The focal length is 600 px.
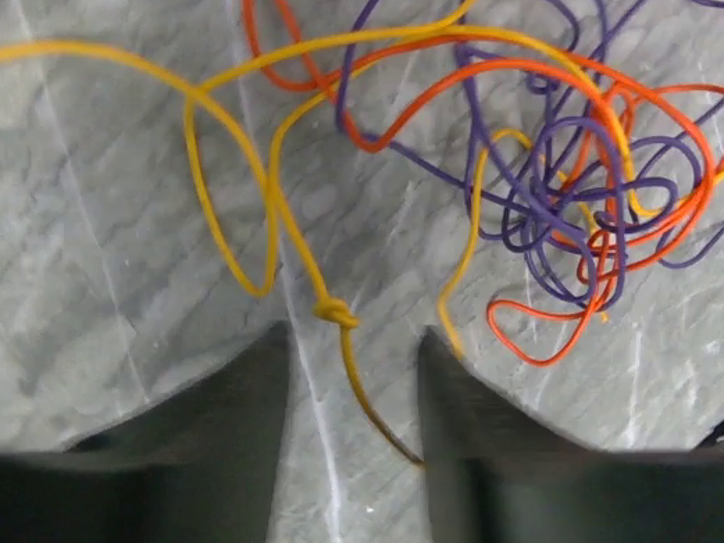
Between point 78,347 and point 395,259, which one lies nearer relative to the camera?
point 78,347

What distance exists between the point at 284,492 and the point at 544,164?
12.2 centimetres

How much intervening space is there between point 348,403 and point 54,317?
0.082 metres

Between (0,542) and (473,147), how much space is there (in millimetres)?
144

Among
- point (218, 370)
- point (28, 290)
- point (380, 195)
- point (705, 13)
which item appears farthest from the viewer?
point (705, 13)

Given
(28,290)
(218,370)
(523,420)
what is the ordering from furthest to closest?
(28,290) → (218,370) → (523,420)

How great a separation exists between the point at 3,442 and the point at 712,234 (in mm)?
236

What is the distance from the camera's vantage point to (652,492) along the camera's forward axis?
3.2 centimetres

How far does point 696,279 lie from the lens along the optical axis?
226mm

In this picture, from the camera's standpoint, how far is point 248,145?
13.9 centimetres

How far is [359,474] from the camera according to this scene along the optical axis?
18.9cm

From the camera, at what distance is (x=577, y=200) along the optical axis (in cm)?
17.1

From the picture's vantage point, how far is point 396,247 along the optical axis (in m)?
0.165

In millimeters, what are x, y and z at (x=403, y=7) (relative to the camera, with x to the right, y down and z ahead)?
(10, -64, 143)

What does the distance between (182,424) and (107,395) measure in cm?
7.2

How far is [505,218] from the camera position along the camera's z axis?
176mm

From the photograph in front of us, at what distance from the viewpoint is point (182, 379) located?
0.153 metres

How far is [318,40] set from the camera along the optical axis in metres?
0.133

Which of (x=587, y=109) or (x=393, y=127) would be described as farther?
(x=587, y=109)

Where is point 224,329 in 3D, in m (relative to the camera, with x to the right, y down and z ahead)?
(-0.035, 0.015, 0.153)

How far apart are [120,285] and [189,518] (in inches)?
3.21

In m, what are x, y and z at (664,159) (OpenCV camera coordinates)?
(0.102, -0.038, 0.197)

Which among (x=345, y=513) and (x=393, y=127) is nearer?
(x=393, y=127)
